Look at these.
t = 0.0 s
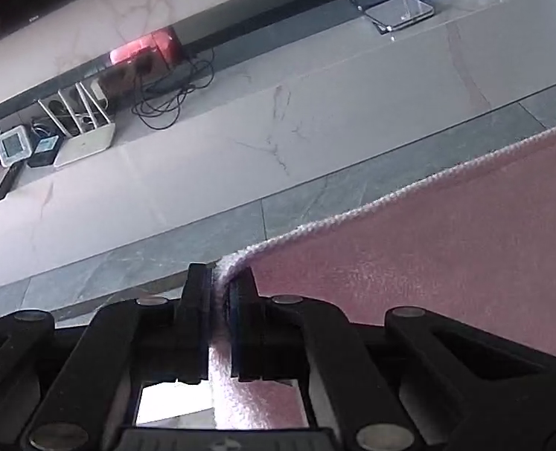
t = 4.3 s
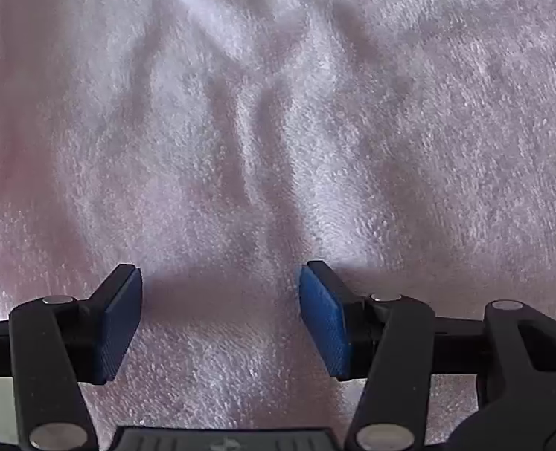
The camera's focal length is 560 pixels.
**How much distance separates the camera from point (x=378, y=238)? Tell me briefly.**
That's 0.17 meters.

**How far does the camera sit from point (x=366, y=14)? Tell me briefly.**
It's roughly 0.19 meters from the lens.

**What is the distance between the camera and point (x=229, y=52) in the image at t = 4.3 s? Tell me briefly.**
About 0.19 meters from the camera.

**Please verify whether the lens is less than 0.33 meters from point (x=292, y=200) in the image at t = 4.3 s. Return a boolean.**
True

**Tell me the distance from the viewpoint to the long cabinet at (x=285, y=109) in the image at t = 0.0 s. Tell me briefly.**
Approximately 1.36 meters.

